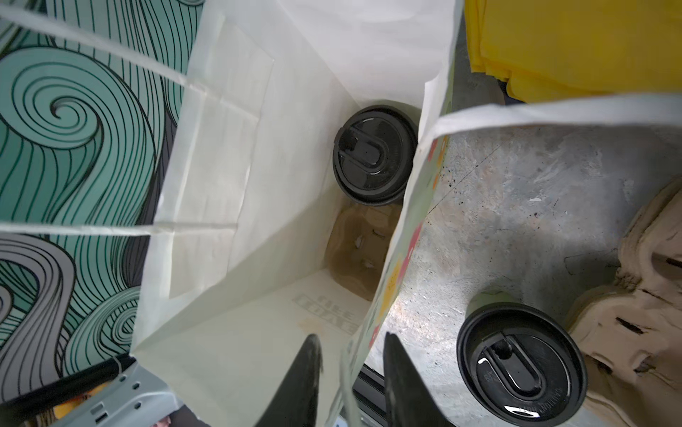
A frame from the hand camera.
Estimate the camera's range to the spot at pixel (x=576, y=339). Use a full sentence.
The distance from the camera to the spot at pixel (x=576, y=339) is 22 cm.
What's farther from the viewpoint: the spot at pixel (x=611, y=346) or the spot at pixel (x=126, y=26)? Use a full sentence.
Measured from the camera, the farther of the spot at pixel (x=611, y=346) and the spot at pixel (x=126, y=26) is the spot at pixel (x=126, y=26).
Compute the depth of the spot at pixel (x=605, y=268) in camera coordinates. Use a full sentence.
In this image, the depth of the spot at pixel (x=605, y=268) is roughly 26 cm.
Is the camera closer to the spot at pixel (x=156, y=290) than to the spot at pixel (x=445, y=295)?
Yes
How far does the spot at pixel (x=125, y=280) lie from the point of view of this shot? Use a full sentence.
The z-distance from the camera to the spot at pixel (x=125, y=280) is 50 cm.
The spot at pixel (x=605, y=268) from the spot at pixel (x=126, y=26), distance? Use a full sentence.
As the crow flies, the spot at pixel (x=605, y=268) to the spot at pixel (x=126, y=26) is 73 cm.
